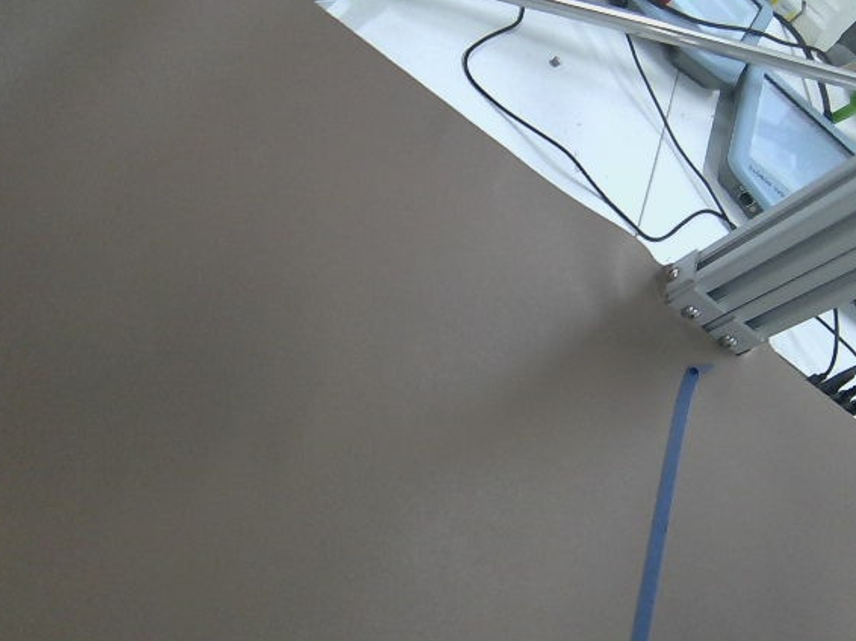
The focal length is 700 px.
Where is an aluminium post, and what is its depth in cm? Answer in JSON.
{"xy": [803, 251], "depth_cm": 37.0}
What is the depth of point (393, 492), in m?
0.299
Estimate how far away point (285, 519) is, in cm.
27.2
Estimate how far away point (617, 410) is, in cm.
38.2
